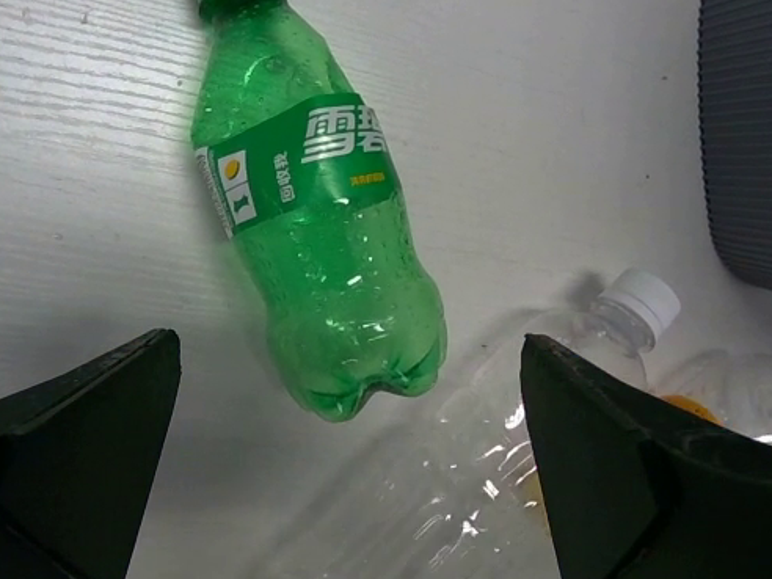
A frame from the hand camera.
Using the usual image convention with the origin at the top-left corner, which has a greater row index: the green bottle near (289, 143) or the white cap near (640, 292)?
The white cap

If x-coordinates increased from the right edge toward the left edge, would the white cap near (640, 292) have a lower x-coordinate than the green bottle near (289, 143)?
Yes

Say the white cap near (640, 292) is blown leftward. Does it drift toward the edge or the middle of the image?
The middle

